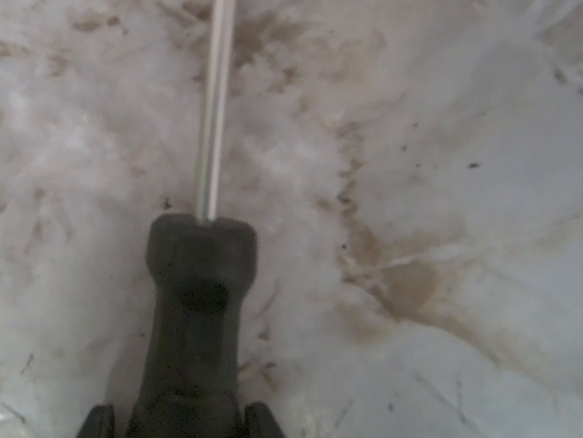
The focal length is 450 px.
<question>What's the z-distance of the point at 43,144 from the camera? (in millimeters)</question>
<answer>Maybe 82 mm.</answer>
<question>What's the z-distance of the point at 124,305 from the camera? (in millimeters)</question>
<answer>Maybe 92 mm.</answer>
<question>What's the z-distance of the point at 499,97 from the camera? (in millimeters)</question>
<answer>Maybe 107 mm.</answer>
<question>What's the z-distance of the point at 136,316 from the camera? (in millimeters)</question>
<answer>Maybe 93 mm.</answer>
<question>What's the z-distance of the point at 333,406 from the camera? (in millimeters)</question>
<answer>Maybe 108 mm.</answer>
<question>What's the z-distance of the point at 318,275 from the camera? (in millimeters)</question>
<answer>Maybe 102 mm.</answer>
